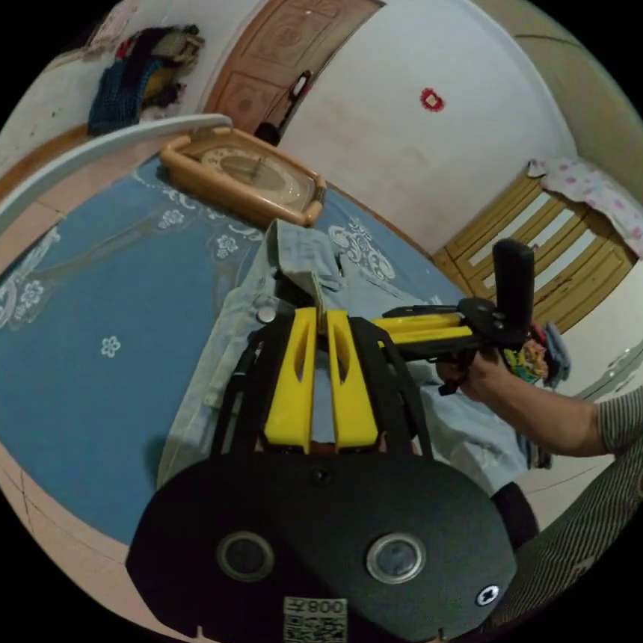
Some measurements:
The z-distance from the camera to the surface at <460, 435> is 0.44 metres.
From where the picture was taken, the clock at <247, 173> is about 0.49 metres away.
The z-distance from the camera to the surface at <157, 236> is 0.29 metres.
The estimated depth of the surface at <478, 238> from the camera is 2.39 metres.
Of the surface at <210, 214> and the surface at <399, 195>, the one sitting further away is the surface at <399, 195>.
The depth of the surface at <333, 176> is 2.34 metres.
